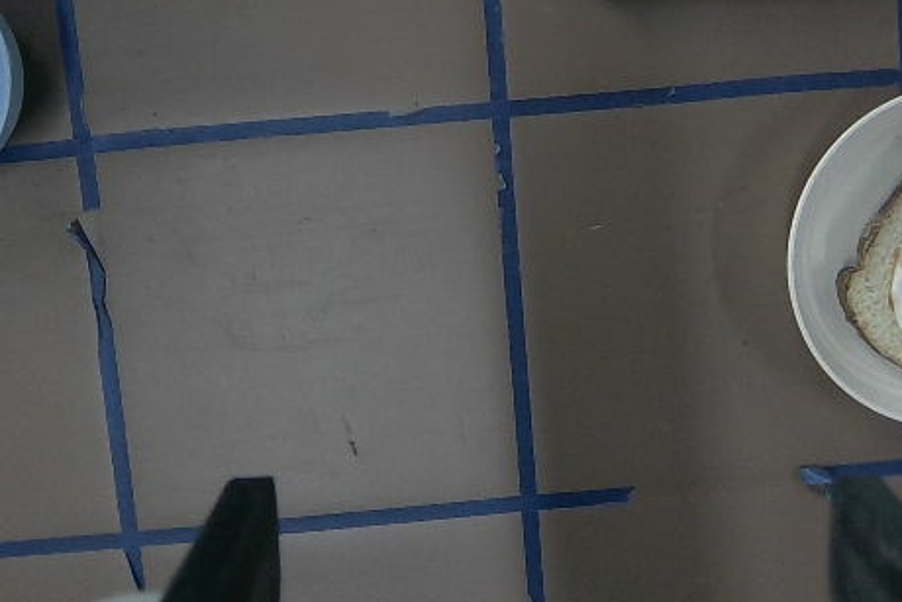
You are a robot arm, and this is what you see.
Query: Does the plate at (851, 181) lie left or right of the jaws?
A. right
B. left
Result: A
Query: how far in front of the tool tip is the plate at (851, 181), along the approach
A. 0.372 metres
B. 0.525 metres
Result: A
